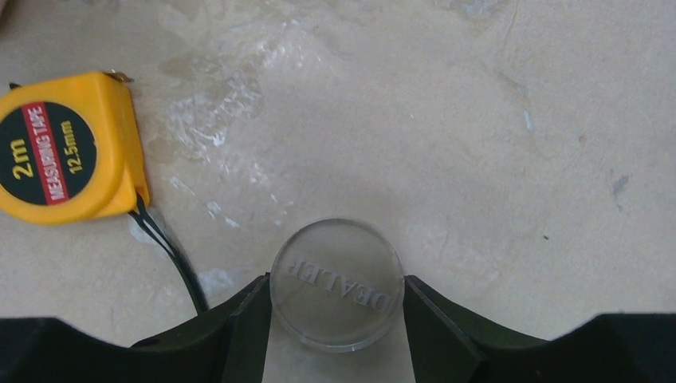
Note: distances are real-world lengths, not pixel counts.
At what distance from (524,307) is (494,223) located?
0.042 m

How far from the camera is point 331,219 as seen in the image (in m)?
0.153

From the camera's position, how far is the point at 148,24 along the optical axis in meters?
0.153

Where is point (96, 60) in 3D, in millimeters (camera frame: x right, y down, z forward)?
(-110, -60, 152)

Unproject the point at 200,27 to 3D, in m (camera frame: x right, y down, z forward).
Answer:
(-0.064, -0.075, 0.153)

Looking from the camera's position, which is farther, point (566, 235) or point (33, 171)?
point (566, 235)

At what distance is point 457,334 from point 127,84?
16.4cm

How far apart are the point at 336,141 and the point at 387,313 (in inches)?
3.07

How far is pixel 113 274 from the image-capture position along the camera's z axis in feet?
0.506

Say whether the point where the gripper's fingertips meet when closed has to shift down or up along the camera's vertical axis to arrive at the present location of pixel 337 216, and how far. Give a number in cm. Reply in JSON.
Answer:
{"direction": "up", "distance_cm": 2.7}

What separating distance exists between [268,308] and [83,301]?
0.095 metres

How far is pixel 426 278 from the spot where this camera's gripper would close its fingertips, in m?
0.042

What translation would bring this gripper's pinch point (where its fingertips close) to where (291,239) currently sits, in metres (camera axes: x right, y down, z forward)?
(-0.020, -0.017, 0.002)

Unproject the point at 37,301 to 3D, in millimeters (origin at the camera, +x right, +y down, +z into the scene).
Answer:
(-138, 47, 153)

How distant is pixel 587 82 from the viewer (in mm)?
159

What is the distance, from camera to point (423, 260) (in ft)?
0.519

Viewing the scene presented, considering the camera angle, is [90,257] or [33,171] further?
[90,257]

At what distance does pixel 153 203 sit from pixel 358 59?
11.3cm

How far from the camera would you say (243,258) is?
156 millimetres

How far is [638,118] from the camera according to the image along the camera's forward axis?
0.160 m

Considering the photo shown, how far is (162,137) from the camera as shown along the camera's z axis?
154 mm

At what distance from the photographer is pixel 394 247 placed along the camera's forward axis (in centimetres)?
15.8

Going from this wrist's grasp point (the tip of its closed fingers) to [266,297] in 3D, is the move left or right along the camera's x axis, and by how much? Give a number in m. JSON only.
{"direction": "left", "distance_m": 0.026}

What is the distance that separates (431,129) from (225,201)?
99mm
